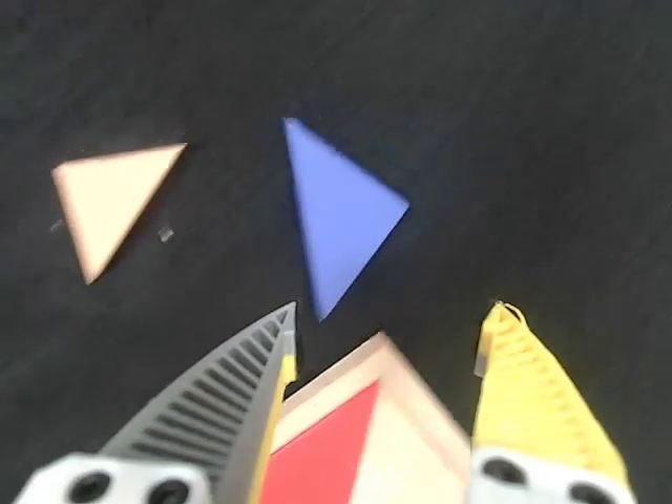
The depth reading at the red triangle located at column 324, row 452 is 18.0 centimetres.
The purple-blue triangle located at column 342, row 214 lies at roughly 15.8 centimetres from the camera.
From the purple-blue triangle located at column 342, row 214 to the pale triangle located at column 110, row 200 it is 7.1 centimetres.
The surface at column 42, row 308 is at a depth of 15.2 centimetres.
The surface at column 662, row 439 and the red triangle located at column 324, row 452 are 15.9 centimetres apart.
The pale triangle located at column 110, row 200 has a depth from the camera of 14.3 centimetres.
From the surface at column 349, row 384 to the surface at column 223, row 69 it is 11.5 centimetres.
